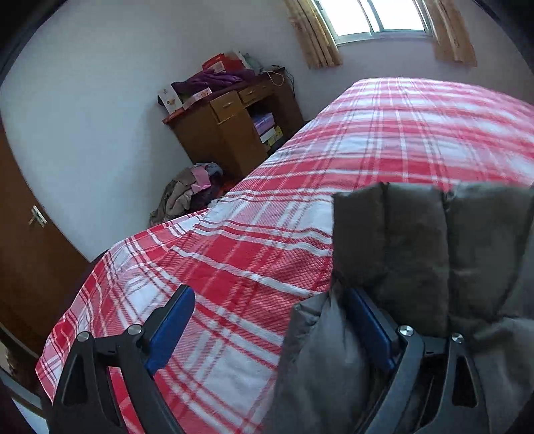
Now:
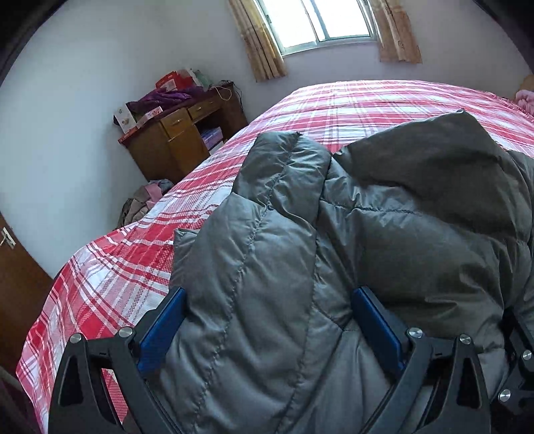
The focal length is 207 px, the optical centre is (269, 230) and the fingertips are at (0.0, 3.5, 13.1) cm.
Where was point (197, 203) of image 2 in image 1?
[283, 218]
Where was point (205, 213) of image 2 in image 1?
[303, 240]
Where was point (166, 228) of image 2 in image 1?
[239, 247]
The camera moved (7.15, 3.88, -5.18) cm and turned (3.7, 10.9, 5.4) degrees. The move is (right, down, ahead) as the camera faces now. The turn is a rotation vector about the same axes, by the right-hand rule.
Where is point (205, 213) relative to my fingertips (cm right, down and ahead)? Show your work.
Same point in image 1: (303, 240)
Lens distortion: small
Corrected for the turn = (303, 240) rotated by (-3.7, -10.9, -5.4) degrees = (265, 252)
Parallax in x = 265 - 205 = 60 px
Pixels from centre = 265 - 269 = -4 px
Depth = (focal length * move right - pixels from centre * move ahead) / parallax = (207 * 7.15 - (-4) * (-5.18)) / 60 = (1480.05 - 20.72) / 60 = 1459.33 / 60 = 24.3 cm
Right of the camera: about -7.9 cm
Down from the camera: about -2.1 cm
Offset = (right, down, depth) - fingertips = (-7.9, -2.1, 24.3) - (0.0, 3.5, 13.1) = (-7.9, -5.6, 11.2) cm
If I closed now, would that point be between the fingertips? no
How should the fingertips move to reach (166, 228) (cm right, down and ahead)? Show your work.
Same point in image 1: (239, 247)
Lens distortion: small
Corrected for the turn = (239, 247) rotated by (-3.7, -10.9, -5.4) degrees = (199, 267)
Parallax in y = 267 - 228 = 39 px
Pixels from centre = 267 - 230 = 37 px
Depth = (focal length * move down - pixels from centre * move ahead) / parallax = (207 * 3.88 - 37 * (-5.18)) / 39 = (803.16 - (-191.66)) / 39 = 994.82 / 39 = 25.5 cm
Right of the camera: about -14.0 cm
Down from the camera: about -0.4 cm
Offset = (right, down, depth) - fingertips = (-14.0, -0.4, 25.5) - (0.0, 3.5, 13.1) = (-14.0, -3.9, 12.4) cm
If I closed now, would that point be between the fingertips? no
